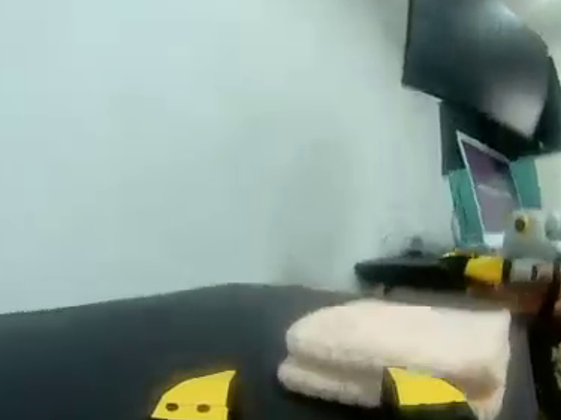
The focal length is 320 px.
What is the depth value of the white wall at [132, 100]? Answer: 0.613m
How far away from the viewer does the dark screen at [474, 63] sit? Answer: 0.542m
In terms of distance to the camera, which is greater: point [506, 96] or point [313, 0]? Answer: Point [313, 0]
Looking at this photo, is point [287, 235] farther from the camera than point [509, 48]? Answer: Yep
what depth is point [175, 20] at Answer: 0.675m
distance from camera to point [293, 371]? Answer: 0.211m
